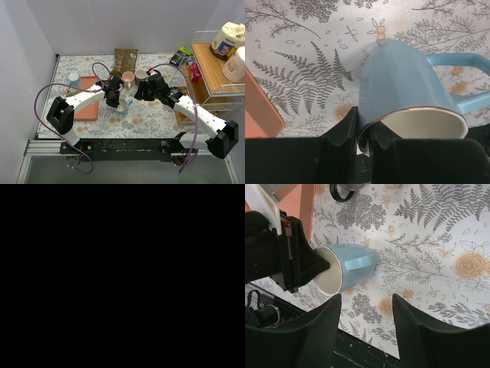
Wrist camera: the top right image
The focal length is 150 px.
Measured from the camera, the spot at (362, 99) is 5 inches away.
The blue mug @ (398, 80) sits 4 inches from the camera.
The spot at (328, 39) is at a depth of 7 inches.
The image puts the spot at (450, 135) at a depth of 5 inches.
The distance between the camera and the spot at (264, 64) comes out to 7 inches.
The scene depth at the spot at (413, 6) is 7 inches.
Taking depth into account, the spot at (264, 64) and the spot at (362, 99) are 5 inches apart.
